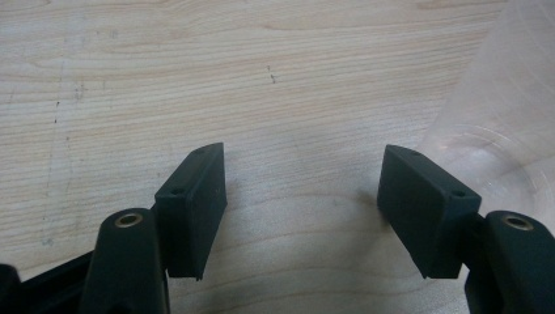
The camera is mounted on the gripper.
I'm checking: the spot at pixel 157,105 further than 6 centimetres from the camera?
Yes
I'm checking: the spot at pixel 487,80 further than 26 centimetres from the camera?
No
I'm checking: the spot at pixel 473,165 further than 20 centimetres from the camera?
No
I'm checking: the spot at pixel 190,157 further than 20 centimetres from the camera?
No
I'm checking: the spot at pixel 367,293 further than 19 centimetres from the camera?
No
I'm checking: the spot at pixel 293,177 further than 5 centimetres from the camera?
Yes
If I drew a straight line from the spot at pixel 473,165 to the spot at pixel 216,161, how long would it be? Round it. Don't use digits.
Ten centimetres
